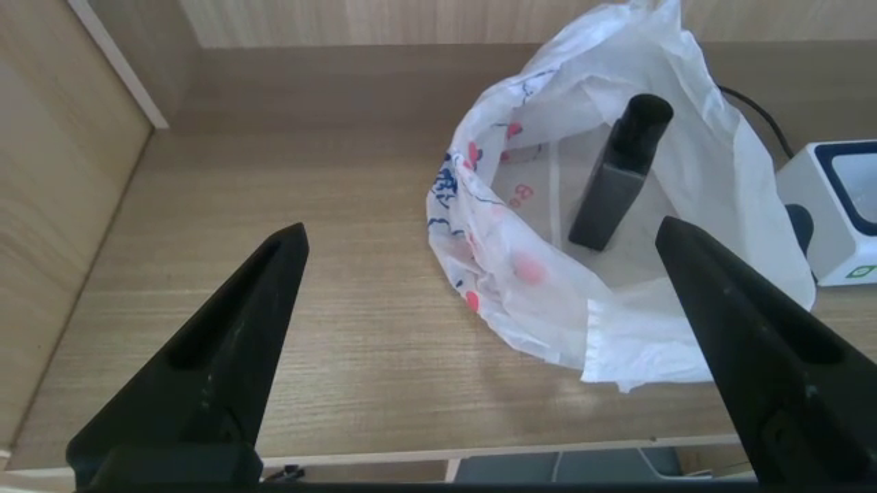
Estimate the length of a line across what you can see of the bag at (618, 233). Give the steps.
Actual span: about 27.0 cm
Edges: (522, 70), (705, 380)
Span in the image = sqrt((705 - 522)^2 + (380 - 70)^2) = 360 px
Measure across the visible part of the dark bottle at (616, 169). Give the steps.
Actual span: about 3.3 cm
Edges: (598, 161), (642, 182)
Span in the image = sqrt((642 - 598)^2 + (182 - 161)^2) = 49 px
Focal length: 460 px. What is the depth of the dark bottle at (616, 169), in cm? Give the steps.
Depth = focal length * actual span / span in the image = 460 * 3.3 / 49 = 31.0 cm
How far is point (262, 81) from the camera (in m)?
0.49
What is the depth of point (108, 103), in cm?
38.2
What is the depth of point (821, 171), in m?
0.36
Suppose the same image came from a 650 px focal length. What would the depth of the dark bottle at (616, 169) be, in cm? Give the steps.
Depth = focal length * actual span / span in the image = 650 * 3.3 / 49 = 43.8 cm
